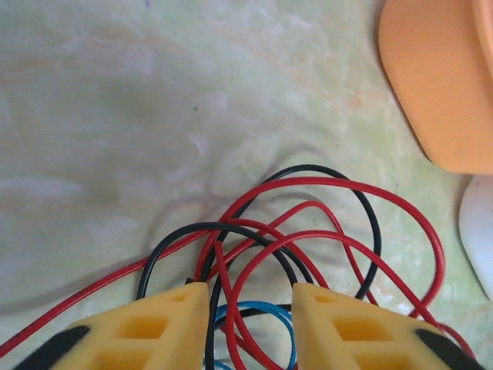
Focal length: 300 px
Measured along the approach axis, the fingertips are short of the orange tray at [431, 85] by 11.7 cm.
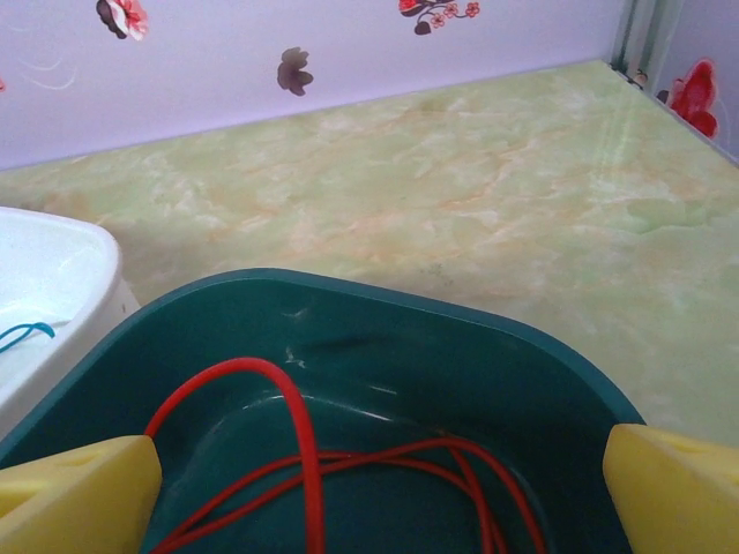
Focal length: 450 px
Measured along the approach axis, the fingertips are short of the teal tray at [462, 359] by 5.3 cm.
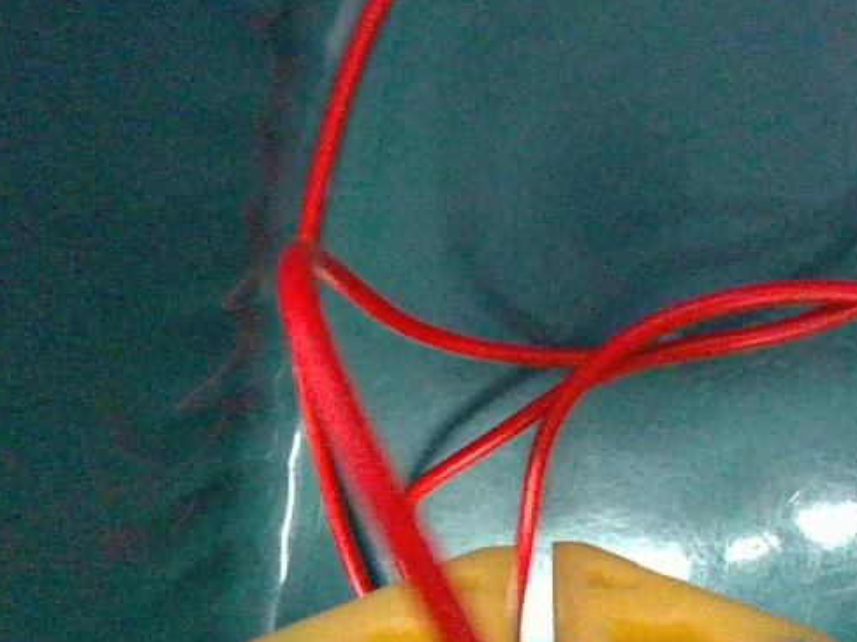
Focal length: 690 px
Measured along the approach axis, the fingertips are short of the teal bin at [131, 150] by 1.5 cm.
